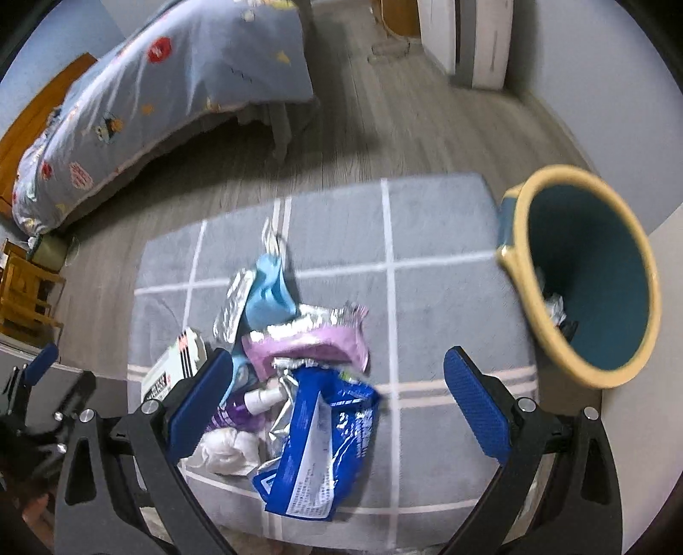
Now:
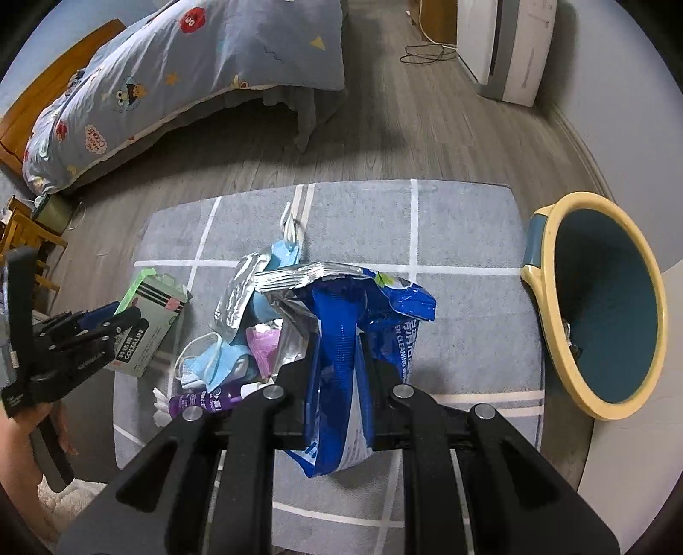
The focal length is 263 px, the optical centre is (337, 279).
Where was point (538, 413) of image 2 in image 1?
[531, 388]
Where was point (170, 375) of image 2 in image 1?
hidden
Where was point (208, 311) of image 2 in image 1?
[207, 329]
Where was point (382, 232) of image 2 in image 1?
[358, 234]
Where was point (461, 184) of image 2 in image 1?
[431, 178]
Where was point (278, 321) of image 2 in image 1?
[270, 328]
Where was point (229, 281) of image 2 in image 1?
[222, 299]
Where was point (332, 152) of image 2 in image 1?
[311, 161]
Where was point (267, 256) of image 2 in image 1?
[253, 272]
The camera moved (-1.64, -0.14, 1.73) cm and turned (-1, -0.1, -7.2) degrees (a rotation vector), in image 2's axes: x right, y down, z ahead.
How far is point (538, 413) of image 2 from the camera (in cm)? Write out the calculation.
Same point in image 1: (531, 388)
Lens distortion: too large to triangulate
Depth ~ 16.2 cm
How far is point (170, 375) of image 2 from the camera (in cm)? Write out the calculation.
Same point in image 1: hidden, so can't triangulate
Depth ~ 24.1 cm
